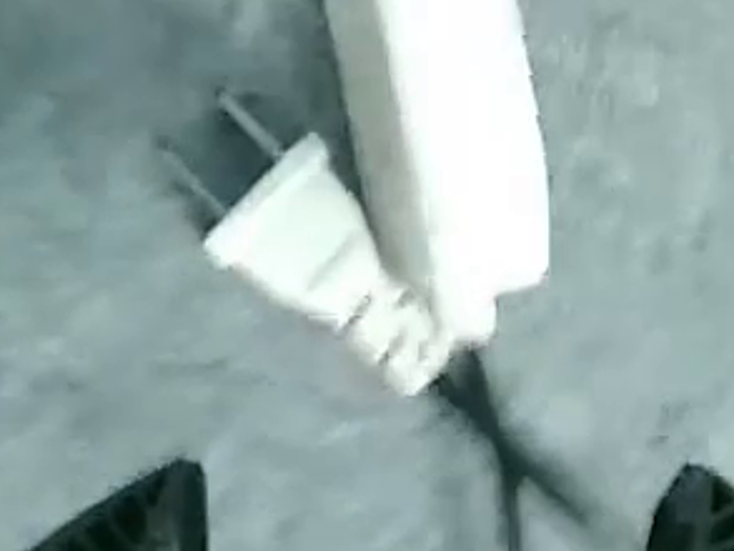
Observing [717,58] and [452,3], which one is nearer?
[452,3]

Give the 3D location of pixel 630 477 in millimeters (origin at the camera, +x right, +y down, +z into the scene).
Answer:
(47, 36, 208)

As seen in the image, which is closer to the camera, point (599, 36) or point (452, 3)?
point (452, 3)

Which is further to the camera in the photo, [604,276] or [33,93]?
[604,276]

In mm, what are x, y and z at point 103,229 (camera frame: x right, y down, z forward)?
(-42, -7, 180)

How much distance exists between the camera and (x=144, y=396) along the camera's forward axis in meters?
0.183

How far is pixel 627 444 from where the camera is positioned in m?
0.207

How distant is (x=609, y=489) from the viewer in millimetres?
207

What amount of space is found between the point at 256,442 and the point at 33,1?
8.0 centimetres

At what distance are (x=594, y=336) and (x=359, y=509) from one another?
0.052 meters

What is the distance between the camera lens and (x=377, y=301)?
18.2 cm

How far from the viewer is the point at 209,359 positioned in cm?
18.6

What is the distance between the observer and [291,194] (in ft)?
0.574

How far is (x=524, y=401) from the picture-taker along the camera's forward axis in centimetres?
20.1

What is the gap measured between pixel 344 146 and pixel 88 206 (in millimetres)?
43

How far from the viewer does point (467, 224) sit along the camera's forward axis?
0.552 ft

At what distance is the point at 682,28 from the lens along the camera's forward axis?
8.05 inches

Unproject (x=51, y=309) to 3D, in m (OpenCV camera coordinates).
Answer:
(-0.051, 0.005, 0.178)

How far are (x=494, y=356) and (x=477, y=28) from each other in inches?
2.42

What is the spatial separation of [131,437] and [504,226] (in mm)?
69

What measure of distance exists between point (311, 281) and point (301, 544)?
4.7cm
